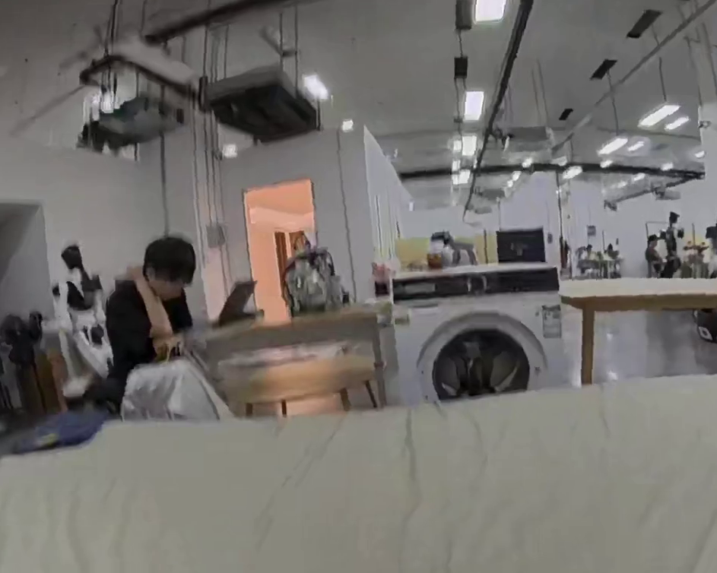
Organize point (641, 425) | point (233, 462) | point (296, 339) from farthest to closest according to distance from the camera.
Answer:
point (296, 339) → point (233, 462) → point (641, 425)

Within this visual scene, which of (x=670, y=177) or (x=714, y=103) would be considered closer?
(x=714, y=103)

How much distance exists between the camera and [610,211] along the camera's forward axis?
686.8 cm

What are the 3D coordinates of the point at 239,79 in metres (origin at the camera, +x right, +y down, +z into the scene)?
(-1.571, -2.664, 5.152)

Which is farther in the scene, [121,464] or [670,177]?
[670,177]

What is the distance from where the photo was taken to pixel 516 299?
4.569 feet

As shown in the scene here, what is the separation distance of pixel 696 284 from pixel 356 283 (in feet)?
17.481

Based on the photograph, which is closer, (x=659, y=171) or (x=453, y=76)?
(x=659, y=171)

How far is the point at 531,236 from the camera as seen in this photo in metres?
7.524

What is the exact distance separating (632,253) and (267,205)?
630.7 cm

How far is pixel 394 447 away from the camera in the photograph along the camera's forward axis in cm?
70.8

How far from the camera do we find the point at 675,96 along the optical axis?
19.687 feet

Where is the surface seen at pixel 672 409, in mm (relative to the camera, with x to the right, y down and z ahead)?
(599, 211, 652)

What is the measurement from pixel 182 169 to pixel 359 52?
392.4cm

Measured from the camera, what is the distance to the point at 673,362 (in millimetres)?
3211

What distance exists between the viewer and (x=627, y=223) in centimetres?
669.4

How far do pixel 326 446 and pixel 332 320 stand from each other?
2.914ft

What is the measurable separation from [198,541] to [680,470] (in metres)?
0.685

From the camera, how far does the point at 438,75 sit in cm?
776.7

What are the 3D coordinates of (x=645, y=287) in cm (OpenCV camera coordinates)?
(111.7, -4.7, 146.4)

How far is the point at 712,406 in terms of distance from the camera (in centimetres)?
62.4

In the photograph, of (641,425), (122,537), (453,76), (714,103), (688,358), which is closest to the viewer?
(122,537)

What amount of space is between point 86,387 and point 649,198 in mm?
8414
